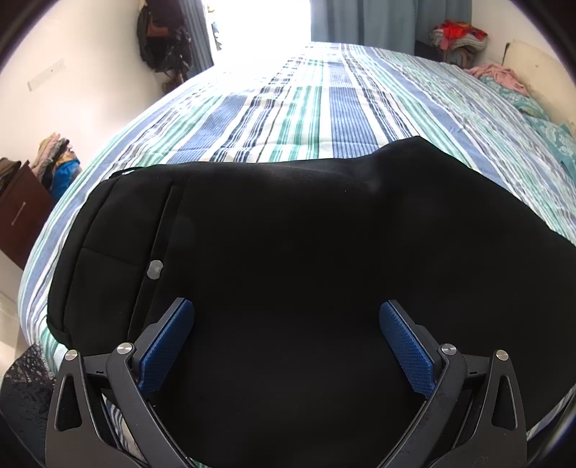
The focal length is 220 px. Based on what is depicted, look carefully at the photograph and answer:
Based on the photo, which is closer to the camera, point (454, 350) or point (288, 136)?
point (454, 350)

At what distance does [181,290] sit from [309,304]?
67 mm

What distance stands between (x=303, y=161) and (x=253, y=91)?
32.8 centimetres

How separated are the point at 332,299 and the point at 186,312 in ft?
0.238

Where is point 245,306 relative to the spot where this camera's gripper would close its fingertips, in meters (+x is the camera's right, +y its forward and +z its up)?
(-0.019, -0.025, 0.001)

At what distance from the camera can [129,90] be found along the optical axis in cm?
133.9

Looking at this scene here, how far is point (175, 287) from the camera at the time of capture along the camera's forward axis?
106mm

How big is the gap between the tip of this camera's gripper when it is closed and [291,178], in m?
0.072

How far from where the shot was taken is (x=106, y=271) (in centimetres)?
10.4

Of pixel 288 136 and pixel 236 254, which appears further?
pixel 288 136

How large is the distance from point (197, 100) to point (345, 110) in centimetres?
32.2

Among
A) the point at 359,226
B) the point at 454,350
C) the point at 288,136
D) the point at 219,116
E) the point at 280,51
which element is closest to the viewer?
the point at 454,350

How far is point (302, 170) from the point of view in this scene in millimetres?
140

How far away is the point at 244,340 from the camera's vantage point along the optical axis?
9.8cm

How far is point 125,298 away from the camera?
3.93 inches

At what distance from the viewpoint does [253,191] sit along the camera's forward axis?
5.05 inches

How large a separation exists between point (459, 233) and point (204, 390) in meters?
0.186

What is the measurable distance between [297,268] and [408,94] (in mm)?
510

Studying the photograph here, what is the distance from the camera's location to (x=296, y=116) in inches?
11.15

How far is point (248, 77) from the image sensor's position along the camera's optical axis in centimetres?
46.8

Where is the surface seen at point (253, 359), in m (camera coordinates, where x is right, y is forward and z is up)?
(-0.015, 0.093, -0.057)

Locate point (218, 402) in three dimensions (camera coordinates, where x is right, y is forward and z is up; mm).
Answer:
(-31, 80, -77)

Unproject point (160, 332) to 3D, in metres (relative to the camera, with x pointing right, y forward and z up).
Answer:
(-0.052, 0.076, -0.039)

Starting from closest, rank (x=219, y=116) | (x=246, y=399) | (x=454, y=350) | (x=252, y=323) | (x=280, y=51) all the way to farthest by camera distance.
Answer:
(x=454, y=350)
(x=246, y=399)
(x=252, y=323)
(x=219, y=116)
(x=280, y=51)

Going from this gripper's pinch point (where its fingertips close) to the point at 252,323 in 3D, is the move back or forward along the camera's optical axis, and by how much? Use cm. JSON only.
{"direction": "back", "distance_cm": 2.8}

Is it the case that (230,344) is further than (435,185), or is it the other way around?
(435,185)

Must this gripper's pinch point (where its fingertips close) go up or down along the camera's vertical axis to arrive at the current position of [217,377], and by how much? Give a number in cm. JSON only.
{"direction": "down", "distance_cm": 3.1}
